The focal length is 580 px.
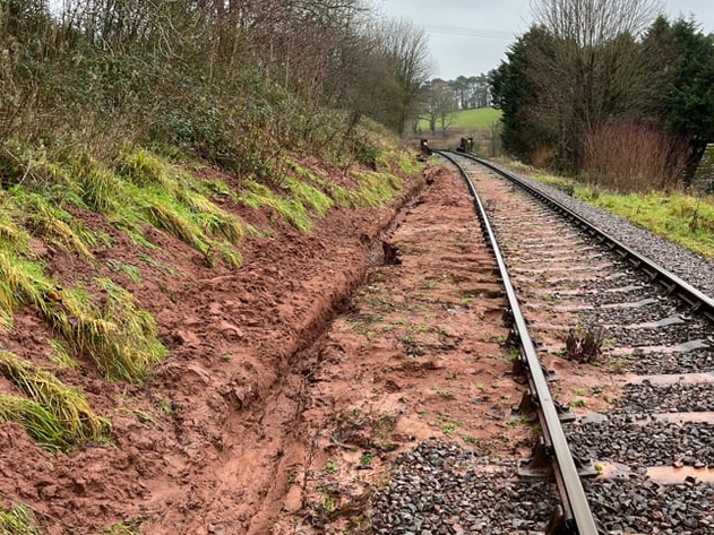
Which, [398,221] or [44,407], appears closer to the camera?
[44,407]

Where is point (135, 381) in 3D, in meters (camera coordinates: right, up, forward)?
(-1.46, -0.75, 3.84)

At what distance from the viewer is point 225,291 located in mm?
5461

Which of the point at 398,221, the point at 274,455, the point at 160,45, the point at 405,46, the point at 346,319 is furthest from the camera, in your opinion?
the point at 405,46

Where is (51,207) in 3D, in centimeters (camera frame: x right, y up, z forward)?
(-249, 49, 479)

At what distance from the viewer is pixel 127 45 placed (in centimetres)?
837

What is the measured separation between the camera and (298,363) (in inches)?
200

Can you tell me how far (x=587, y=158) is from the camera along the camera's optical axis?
24863 mm

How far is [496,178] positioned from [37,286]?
65.2 feet

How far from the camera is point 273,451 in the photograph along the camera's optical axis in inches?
149

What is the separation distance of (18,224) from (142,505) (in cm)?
245

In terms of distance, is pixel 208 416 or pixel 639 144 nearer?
pixel 208 416

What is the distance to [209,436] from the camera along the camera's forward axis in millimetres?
3740

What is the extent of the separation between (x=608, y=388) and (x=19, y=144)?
522cm

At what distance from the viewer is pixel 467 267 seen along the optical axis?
7.33 meters

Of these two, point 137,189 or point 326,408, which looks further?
point 137,189

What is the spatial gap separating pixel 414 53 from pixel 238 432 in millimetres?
46409

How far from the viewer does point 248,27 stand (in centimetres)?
1184

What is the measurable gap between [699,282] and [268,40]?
1009 cm

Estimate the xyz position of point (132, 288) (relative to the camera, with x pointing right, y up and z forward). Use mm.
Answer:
(-1773, -170, 4627)

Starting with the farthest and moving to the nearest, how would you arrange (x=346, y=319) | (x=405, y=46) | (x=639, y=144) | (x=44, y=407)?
1. (x=405, y=46)
2. (x=639, y=144)
3. (x=346, y=319)
4. (x=44, y=407)

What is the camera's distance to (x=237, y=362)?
14.8ft

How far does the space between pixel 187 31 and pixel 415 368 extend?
732 cm
